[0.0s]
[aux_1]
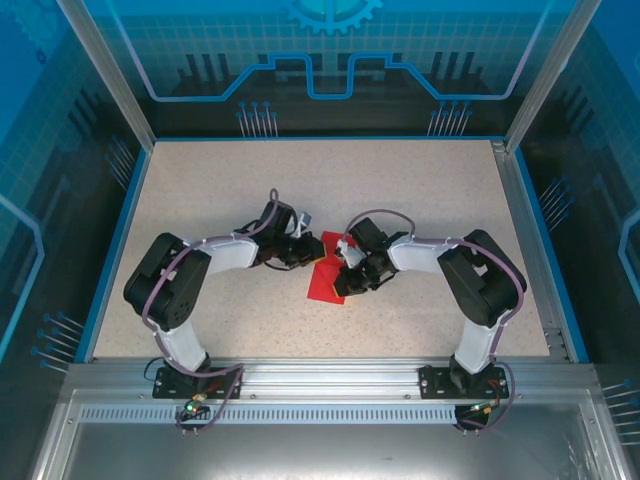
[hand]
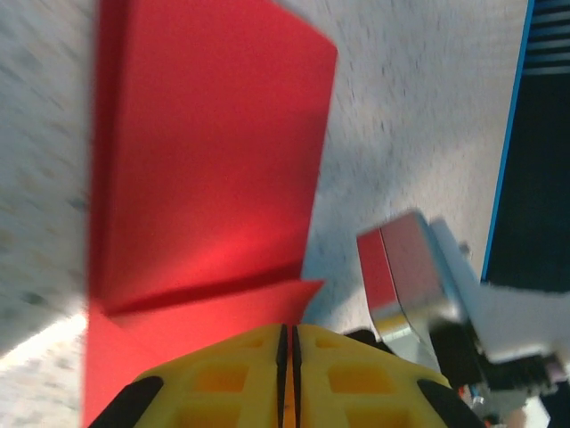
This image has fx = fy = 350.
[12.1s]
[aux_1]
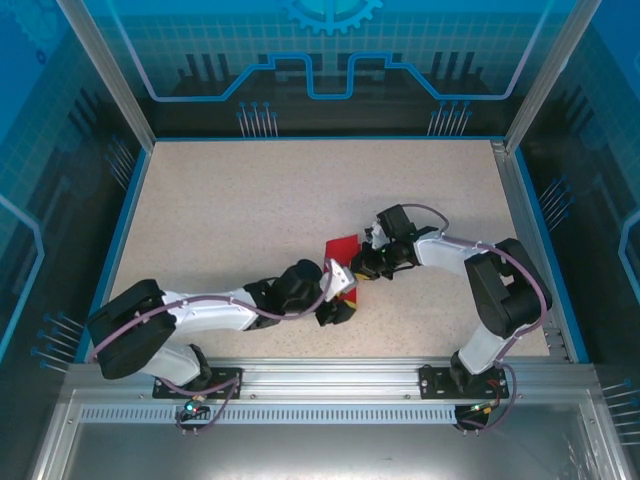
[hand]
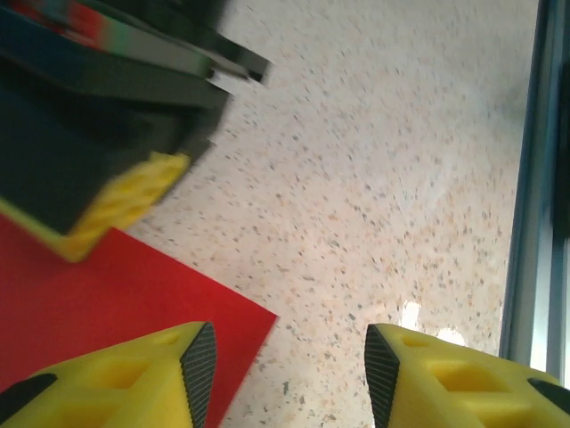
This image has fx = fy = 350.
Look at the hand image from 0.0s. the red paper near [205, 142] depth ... 117 millimetres
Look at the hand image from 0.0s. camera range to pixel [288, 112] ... 145 millimetres
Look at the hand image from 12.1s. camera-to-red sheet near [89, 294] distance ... 135 millimetres
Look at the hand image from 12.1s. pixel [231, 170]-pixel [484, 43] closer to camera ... pixel [231, 170]
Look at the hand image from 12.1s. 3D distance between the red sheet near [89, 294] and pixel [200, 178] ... 92 millimetres
